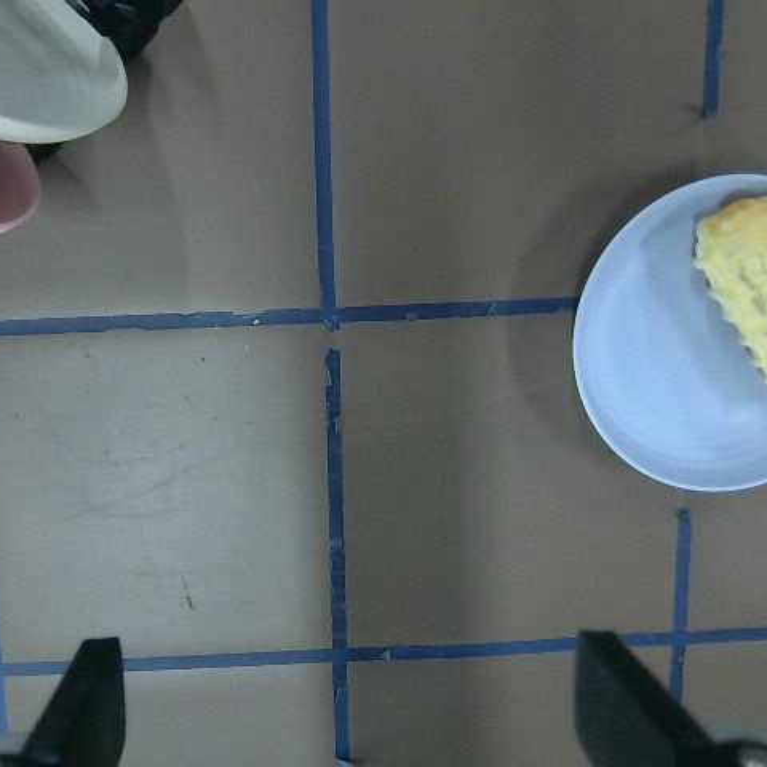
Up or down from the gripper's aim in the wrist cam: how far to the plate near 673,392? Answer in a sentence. The up/down offset of the plate near 673,392 from the tool axis, in the tool frame, is 0.6 in up.
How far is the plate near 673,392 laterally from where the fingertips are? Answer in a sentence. Seen from the wrist camera, the plate near 673,392 is offset from the fingertips by 9.5 in to the right.
